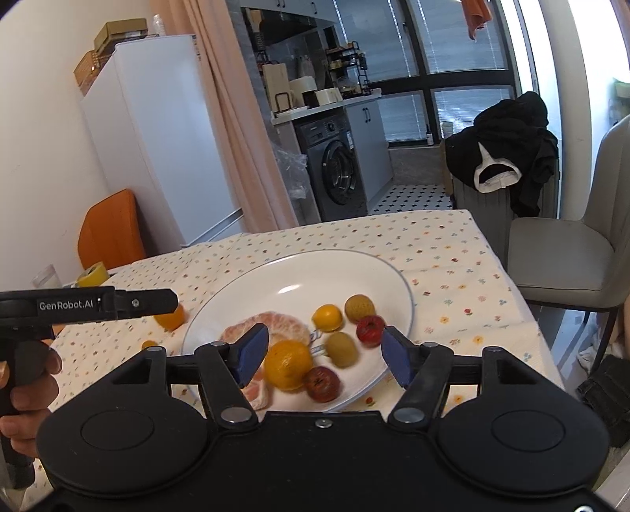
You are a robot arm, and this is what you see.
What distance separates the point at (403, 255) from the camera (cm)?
34.9 cm
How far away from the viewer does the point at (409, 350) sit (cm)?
9.5 cm
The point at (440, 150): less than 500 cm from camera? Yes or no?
yes
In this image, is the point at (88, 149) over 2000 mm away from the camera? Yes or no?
no
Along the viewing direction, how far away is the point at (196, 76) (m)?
0.973 m
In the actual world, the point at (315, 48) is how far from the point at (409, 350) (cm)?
301.2 cm
